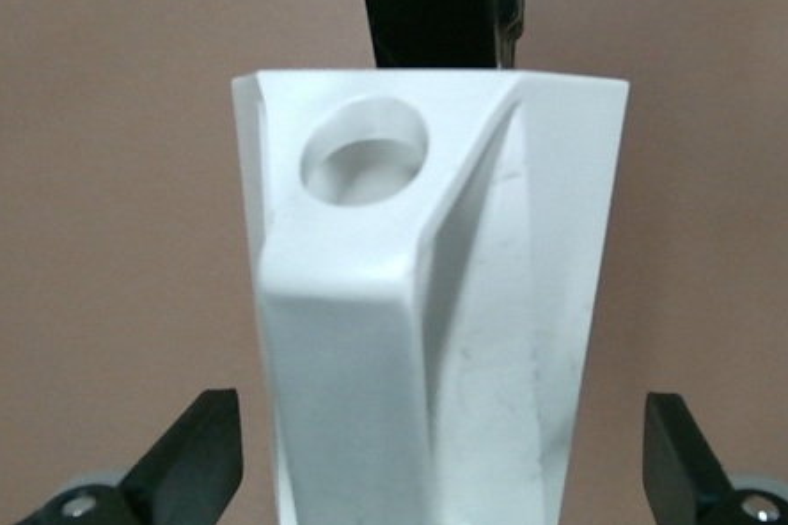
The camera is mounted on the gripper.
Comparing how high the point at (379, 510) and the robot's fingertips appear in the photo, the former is lower.
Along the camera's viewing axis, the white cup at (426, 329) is 0.114 metres out.
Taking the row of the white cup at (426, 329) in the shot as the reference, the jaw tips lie below it.
